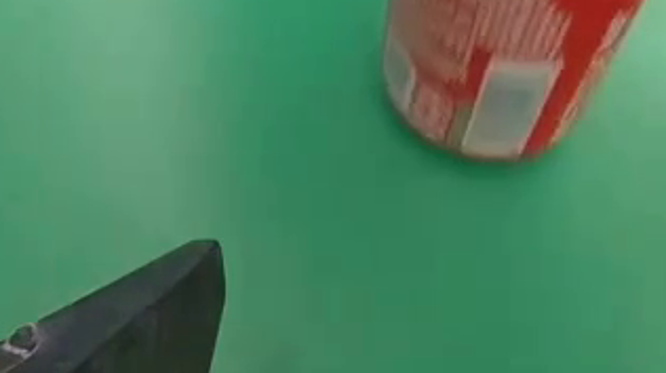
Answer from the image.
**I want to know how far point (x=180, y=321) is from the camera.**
9.3 cm.

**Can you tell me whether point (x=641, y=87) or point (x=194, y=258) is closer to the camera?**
Point (x=194, y=258).

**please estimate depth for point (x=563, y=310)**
18.1 cm.

